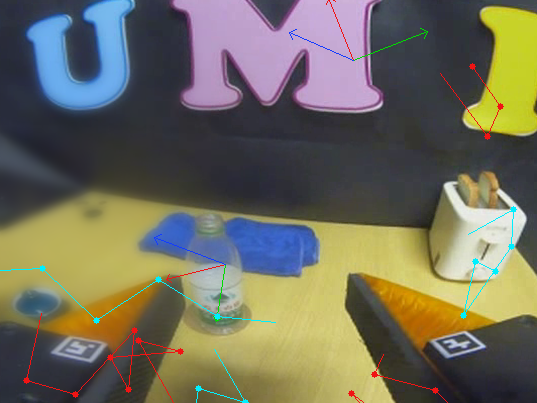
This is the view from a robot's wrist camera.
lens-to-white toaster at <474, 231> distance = 18.1 inches
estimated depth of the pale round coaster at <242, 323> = 17.5 inches
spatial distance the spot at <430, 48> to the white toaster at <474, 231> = 14.4 inches
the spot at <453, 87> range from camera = 20.4 inches
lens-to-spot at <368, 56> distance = 20.8 inches
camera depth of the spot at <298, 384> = 13.9 inches
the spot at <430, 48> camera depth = 19.4 inches
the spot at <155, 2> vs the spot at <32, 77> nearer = The spot at <155, 2>
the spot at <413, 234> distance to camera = 28.3 inches
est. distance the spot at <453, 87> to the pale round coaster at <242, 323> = 23.0 inches
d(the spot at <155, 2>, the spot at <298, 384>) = 30.7 inches
